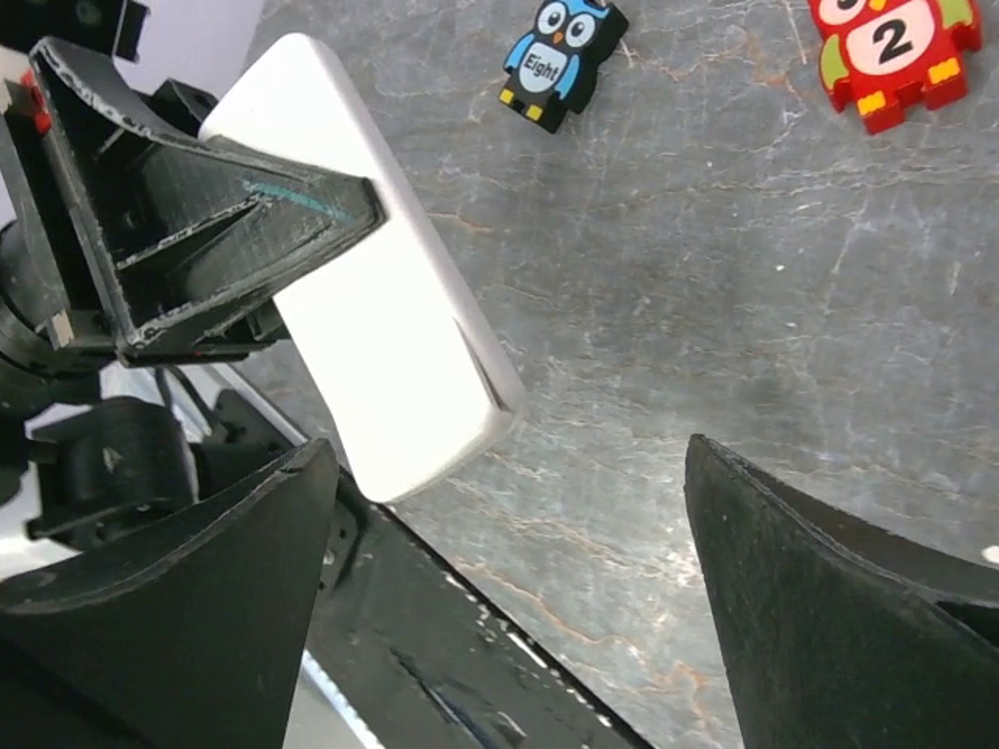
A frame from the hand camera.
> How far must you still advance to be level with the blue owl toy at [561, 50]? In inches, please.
11.0 inches
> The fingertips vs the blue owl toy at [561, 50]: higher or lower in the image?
lower
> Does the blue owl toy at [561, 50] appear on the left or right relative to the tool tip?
right
